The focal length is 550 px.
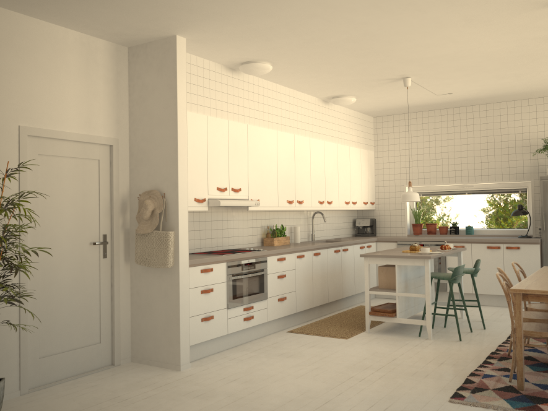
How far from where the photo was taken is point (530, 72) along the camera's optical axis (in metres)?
6.27

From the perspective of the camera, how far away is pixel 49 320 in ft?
14.5

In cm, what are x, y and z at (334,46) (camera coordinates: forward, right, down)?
(515, 57, -150)

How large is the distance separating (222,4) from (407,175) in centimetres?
540

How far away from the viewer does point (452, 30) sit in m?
4.74

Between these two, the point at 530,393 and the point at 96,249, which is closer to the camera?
the point at 530,393

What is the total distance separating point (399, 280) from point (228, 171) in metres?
2.17

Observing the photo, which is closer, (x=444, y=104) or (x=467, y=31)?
(x=467, y=31)

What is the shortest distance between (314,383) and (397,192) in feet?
16.7

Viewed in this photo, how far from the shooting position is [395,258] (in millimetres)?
5875

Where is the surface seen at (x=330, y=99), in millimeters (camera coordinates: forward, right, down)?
(7613, 785, -1470)

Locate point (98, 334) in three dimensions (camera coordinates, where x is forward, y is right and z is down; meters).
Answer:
(4.81, -1.52, 1.12)

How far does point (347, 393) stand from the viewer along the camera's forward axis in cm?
405

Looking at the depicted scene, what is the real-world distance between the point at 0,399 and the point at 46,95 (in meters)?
2.27

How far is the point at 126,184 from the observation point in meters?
5.04

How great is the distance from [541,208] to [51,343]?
608 cm

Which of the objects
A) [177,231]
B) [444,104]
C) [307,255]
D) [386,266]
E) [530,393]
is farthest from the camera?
[444,104]

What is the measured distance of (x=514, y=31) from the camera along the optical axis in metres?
4.80

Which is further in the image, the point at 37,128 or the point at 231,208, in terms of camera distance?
the point at 231,208

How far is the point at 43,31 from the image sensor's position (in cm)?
437

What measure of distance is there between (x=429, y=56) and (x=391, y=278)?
7.82ft

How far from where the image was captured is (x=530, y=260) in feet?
23.7

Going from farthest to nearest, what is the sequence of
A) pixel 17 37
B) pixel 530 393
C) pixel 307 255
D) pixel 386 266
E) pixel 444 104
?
pixel 444 104 → pixel 307 255 → pixel 386 266 → pixel 17 37 → pixel 530 393
